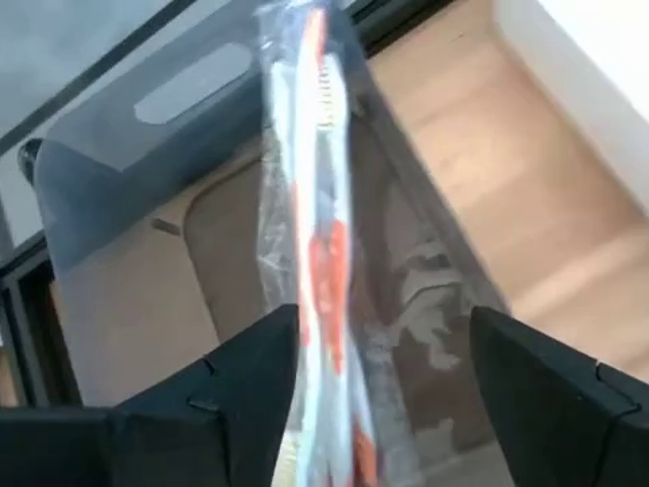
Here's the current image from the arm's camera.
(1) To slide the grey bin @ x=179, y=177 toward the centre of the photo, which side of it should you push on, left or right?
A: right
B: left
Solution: B
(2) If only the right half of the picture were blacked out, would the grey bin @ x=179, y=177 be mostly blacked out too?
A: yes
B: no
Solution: B
